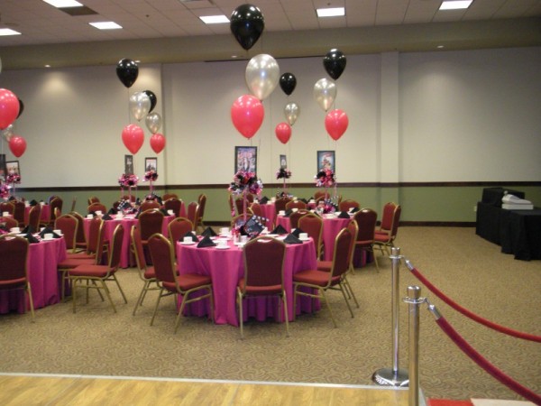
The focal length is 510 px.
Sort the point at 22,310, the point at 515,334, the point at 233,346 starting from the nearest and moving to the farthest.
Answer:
the point at 515,334, the point at 233,346, the point at 22,310

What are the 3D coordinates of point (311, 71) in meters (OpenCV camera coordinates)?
(1.04, -3.33, 12.86)

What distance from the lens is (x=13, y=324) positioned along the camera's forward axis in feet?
17.4

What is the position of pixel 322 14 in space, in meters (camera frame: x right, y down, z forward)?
(1.07, -3.87, 10.44)

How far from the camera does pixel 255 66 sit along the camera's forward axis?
6.66m

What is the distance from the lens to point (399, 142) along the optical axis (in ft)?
41.2

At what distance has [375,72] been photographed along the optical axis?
12.5 m

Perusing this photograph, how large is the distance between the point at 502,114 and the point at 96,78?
1035 centimetres

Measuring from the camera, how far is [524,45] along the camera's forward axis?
38.5 ft

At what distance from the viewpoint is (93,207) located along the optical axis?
9500 millimetres

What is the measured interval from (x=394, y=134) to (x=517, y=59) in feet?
10.9

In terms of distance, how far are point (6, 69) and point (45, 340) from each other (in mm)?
11197

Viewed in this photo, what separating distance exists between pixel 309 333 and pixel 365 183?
8.33 meters

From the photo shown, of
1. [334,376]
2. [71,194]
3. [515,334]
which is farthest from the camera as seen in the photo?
[71,194]

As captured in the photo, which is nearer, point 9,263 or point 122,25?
point 9,263

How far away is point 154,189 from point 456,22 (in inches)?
326

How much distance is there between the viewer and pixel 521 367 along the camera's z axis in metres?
3.97

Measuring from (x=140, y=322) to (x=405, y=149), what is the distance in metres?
9.04

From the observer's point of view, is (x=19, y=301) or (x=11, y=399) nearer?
(x=11, y=399)

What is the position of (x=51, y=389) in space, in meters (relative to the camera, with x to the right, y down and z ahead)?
(-1.56, 1.33, 3.62)

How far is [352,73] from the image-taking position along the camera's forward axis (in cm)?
1263

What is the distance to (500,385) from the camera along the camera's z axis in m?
3.65

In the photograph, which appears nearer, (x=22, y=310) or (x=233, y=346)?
(x=233, y=346)
